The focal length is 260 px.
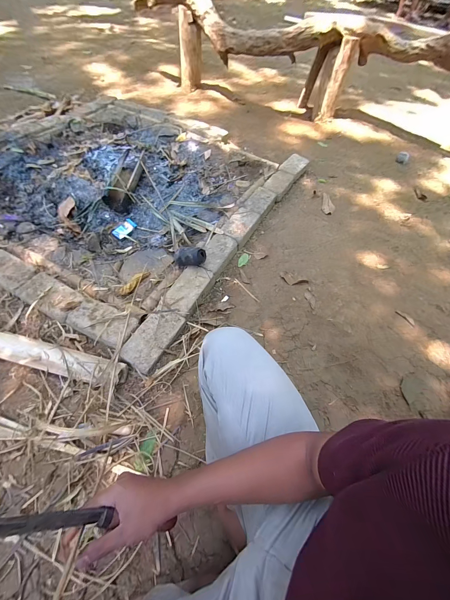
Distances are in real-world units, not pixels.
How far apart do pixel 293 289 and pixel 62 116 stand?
5.808 ft

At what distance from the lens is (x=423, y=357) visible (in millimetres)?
901

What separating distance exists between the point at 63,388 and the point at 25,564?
1.209ft

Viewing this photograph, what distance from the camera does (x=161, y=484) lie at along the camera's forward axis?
1.228 feet

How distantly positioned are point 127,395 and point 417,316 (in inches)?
42.33

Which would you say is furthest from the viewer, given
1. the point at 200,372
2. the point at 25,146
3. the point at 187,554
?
the point at 25,146

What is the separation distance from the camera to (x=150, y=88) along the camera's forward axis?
2.27m

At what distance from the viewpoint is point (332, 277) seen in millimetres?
1104

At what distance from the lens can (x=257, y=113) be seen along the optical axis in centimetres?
215.5

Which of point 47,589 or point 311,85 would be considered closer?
point 47,589

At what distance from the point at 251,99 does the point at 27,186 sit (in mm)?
1985

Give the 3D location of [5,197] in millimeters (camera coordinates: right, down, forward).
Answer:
(-1048, -491, 1259)

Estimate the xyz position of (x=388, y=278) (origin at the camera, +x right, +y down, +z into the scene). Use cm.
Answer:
(69.8, -8.9, 111.9)

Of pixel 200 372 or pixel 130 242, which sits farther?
pixel 130 242

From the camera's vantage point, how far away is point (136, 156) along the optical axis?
1.36m

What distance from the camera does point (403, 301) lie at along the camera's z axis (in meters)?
1.05

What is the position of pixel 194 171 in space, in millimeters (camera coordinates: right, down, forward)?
(-169, -720, 1477)

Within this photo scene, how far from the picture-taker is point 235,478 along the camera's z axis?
38.1 centimetres

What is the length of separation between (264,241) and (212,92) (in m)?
1.89

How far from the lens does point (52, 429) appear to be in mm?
625

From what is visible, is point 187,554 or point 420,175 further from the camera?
point 420,175

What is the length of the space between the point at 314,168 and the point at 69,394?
5.739 feet

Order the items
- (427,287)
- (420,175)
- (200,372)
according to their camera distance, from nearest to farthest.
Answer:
(200,372) < (427,287) < (420,175)
